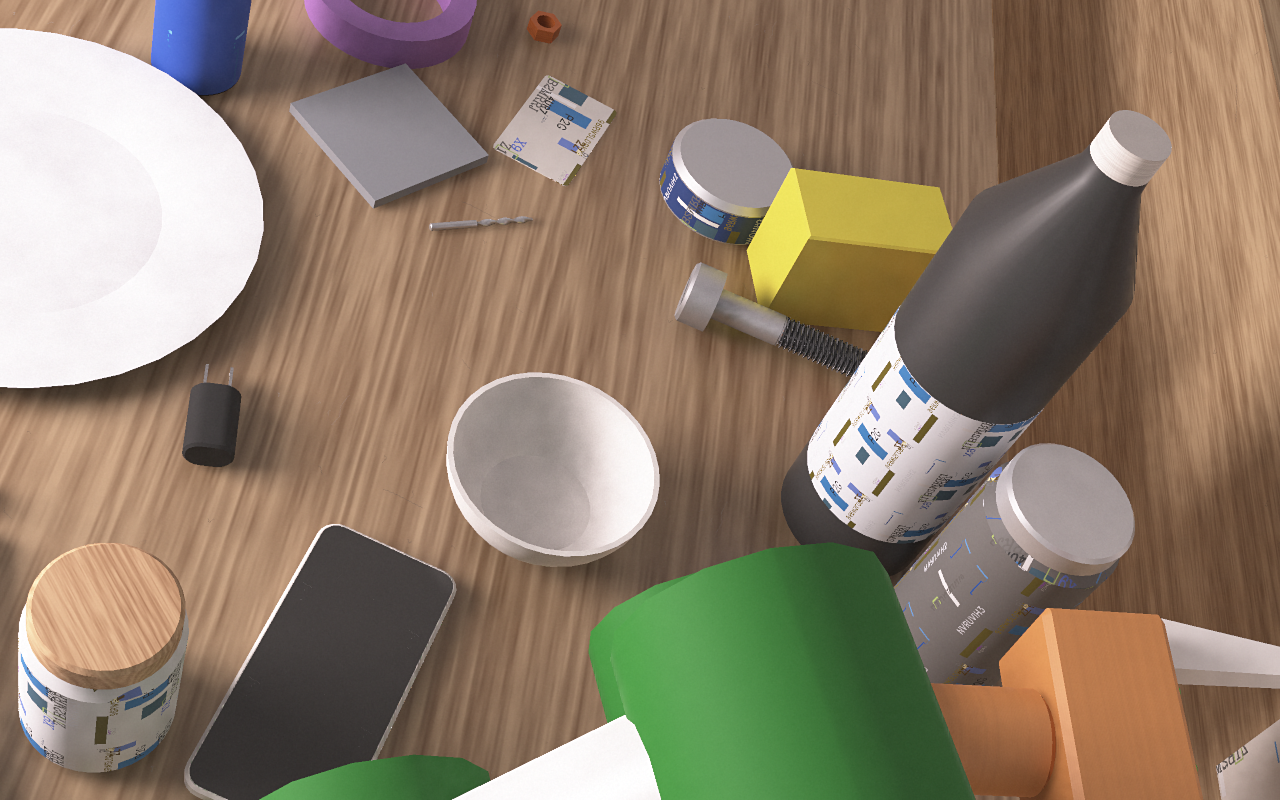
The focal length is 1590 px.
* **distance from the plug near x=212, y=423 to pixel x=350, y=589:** 11.1 cm.
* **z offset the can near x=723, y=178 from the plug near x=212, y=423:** 19.9 cm.
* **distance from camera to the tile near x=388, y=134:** 97.6 cm.
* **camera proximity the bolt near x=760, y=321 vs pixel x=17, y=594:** Pixel x=17, y=594.
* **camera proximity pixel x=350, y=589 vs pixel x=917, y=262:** Pixel x=350, y=589.
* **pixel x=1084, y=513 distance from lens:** 77.2 cm.
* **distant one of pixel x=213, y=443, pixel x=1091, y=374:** Pixel x=1091, y=374.
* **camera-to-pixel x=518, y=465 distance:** 86.4 cm.
